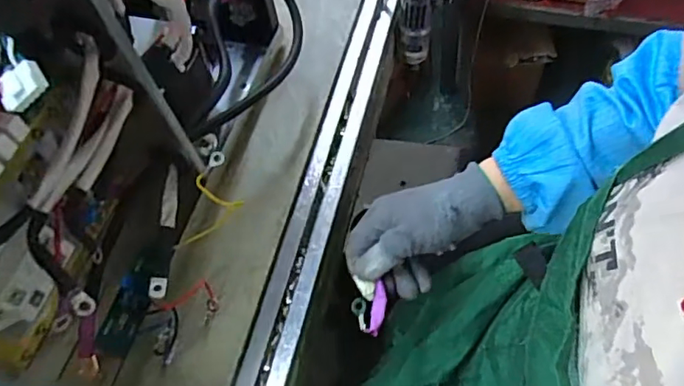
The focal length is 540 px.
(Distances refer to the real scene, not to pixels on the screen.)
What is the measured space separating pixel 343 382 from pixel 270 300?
0.967 ft

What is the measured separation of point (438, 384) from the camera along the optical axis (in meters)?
0.494

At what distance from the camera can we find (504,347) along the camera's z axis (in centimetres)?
46.1

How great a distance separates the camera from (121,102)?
40.3 centimetres

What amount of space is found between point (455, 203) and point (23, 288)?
1.046 feet

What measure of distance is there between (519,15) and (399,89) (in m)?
0.390

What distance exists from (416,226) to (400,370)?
173 mm

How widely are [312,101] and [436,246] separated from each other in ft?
0.786

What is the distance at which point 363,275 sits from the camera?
45.1cm

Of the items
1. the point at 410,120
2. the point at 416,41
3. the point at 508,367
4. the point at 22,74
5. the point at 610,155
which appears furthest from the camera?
the point at 410,120

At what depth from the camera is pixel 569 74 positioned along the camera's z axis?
51.91 inches

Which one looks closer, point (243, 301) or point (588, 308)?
point (588, 308)

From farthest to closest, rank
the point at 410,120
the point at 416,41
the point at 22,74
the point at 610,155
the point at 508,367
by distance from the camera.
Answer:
the point at 410,120, the point at 416,41, the point at 508,367, the point at 610,155, the point at 22,74

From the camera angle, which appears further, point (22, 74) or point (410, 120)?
point (410, 120)

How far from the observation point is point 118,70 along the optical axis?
0.396 metres

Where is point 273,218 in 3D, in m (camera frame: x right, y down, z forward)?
(-0.062, 0.024, 0.523)

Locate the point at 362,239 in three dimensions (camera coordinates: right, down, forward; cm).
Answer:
(1.9, 3.9, 45.7)

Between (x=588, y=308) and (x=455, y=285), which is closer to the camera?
(x=588, y=308)

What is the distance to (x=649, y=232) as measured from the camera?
0.244 metres

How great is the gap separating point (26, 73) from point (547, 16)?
1144 millimetres

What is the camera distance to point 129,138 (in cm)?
48.2

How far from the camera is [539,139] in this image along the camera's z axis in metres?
0.408

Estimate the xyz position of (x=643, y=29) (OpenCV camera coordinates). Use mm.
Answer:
(715, -386, 1181)
